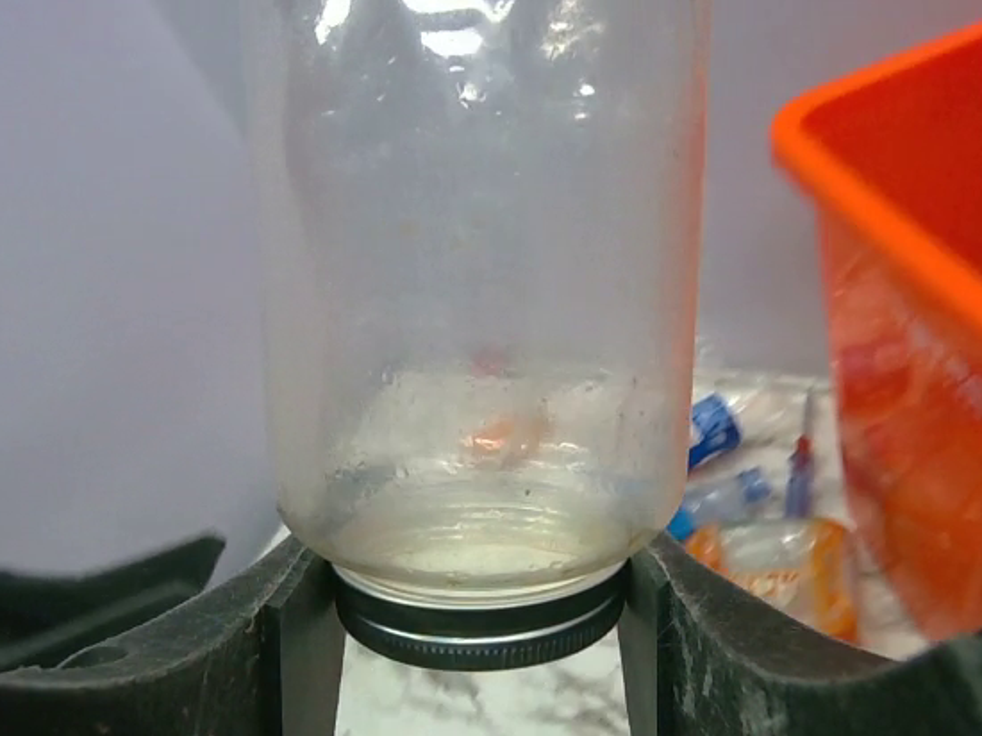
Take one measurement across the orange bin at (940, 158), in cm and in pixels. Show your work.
Real size ≈ 40.8 cm
Edge pixels: (929, 45), (929, 635)
Size in pixels = 635 − 45 = 590 px
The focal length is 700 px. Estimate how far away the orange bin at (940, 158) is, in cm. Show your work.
Distance = focal length × real size / size in pixels = 700 × 40.8 / 590 = 48.4 cm
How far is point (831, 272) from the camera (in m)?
0.45
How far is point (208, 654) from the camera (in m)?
0.07
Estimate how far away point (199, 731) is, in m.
0.07
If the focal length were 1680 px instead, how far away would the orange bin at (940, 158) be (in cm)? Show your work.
Distance = focal length × real size / size in pixels = 1680 × 40.8 / 590 = 116.2 cm
